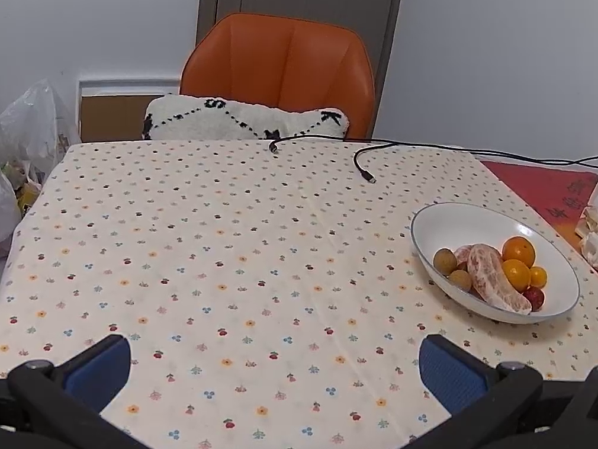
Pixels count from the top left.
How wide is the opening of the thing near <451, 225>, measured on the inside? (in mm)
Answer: 194
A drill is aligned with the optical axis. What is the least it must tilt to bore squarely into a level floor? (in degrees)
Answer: 58
